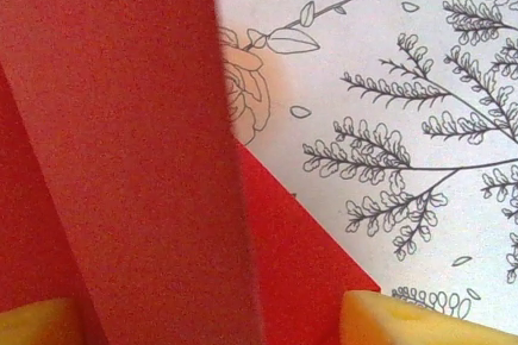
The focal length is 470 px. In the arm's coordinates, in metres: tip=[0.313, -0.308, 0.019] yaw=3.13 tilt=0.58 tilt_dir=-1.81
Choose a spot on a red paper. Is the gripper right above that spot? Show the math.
Red paper: pixel (82, 142)
Where the gripper would land: (208, 318)
Offset right in the image ≈ -0.024 m
Offset up in the image ≈ 0.036 m
Image right, in the arm's axes = (cos(yaw), sin(yaw)) = (cos(3.13), sin(3.13)) = (-1.000, 0.012)
Image up, in the arm's axes = (-sin(yaw), cos(yaw)) = (-0.012, -1.000)
Move = offset right × image right + offset up × image up = -0.024 × (-1.000, 0.012) + 0.036 × (-0.012, -1.000) = (0.024, -0.036) m
Goal = tip + move = (0.313, -0.308) + (0.024, -0.036) = (0.337, -0.344) m
Length of the move = √(0.024² + (-0.036)²) = 0.043 m
Lined up (within 0.02 m)? 0.043 ≥ 0.02, so no
